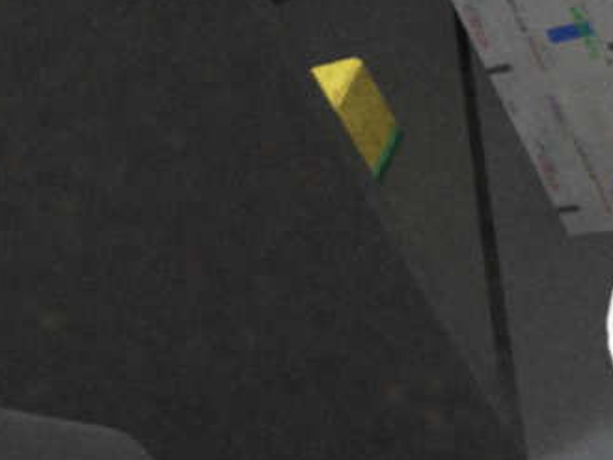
In this photo, of the point at column 384, row 127 and the point at column 578, row 384, the more distant one is the point at column 384, row 127.
Along the camera's viewing axis, the point at column 375, row 228 is 0.33 m out.
Looking through the camera, the point at column 166, row 455 is about 0.38 m away.
From the lens, the point at column 412, row 304 is about 0.34 m away.
